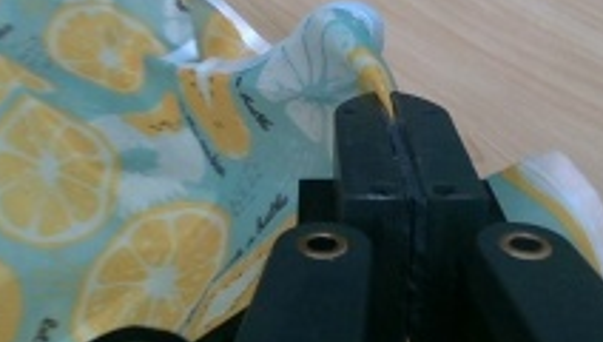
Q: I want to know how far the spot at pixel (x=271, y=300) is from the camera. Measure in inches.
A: 2.5 inches.
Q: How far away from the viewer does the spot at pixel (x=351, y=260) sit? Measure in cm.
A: 7.0 centimeters.
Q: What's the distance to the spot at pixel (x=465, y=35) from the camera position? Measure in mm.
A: 364 millimeters.
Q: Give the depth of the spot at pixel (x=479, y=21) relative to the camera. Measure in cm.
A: 36.9 centimeters.
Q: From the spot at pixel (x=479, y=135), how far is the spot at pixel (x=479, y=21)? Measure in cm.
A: 8.5 centimeters.
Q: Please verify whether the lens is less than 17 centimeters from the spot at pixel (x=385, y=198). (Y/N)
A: Y.
